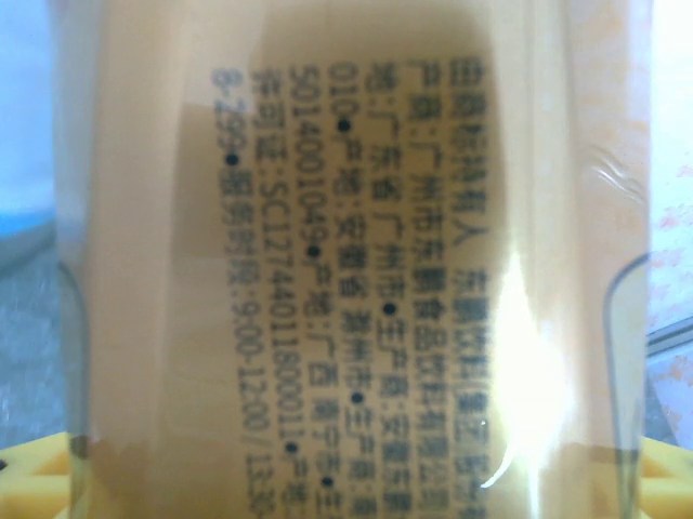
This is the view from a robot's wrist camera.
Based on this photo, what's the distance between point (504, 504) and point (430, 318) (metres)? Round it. 0.03 metres
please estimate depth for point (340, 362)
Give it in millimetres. 60 millimetres
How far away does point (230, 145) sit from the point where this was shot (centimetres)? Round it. 6 centimetres
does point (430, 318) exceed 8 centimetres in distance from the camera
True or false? false
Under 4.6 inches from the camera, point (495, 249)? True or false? true
